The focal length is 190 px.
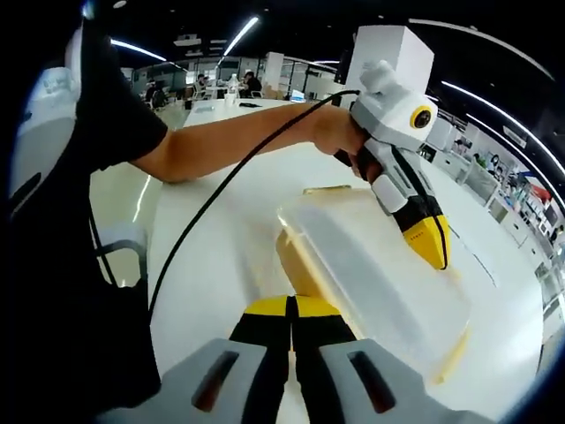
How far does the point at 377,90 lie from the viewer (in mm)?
135

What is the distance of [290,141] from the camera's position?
0.236 meters

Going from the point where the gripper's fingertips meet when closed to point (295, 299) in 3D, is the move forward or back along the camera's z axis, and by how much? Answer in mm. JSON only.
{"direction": "back", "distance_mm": 23}

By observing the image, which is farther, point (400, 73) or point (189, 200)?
point (400, 73)

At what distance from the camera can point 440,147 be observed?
5.745 ft

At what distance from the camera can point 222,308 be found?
0.513 ft

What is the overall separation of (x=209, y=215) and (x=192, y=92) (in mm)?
6153

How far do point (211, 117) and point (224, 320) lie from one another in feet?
2.719

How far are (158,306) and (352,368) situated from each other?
7.42 inches

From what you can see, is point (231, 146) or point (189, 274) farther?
point (231, 146)

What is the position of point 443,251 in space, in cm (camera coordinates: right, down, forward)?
(13.4, 3.2, 12.3)

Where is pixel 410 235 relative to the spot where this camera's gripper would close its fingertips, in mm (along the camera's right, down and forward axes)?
(91, -37, 11)

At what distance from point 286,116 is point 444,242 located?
23.1 cm

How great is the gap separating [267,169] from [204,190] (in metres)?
0.143

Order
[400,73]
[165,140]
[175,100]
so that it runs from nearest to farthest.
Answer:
[165,140] → [400,73] → [175,100]

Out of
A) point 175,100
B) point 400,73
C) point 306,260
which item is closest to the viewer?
point 306,260

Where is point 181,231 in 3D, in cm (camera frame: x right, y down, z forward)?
(-15.0, 2.3, 21.7)

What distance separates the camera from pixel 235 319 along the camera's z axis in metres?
0.151

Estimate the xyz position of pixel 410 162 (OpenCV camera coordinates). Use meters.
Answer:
(0.125, -0.056, 0.164)

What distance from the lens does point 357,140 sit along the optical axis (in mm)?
175

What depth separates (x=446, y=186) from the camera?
1.946 feet

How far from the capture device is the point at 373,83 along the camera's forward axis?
0.131 m

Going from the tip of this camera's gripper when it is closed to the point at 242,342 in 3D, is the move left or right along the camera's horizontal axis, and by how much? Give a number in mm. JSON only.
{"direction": "left", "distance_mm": 32}

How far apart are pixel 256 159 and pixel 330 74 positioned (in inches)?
243.39

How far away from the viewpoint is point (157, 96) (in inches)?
137.58

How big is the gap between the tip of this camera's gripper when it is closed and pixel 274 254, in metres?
0.099
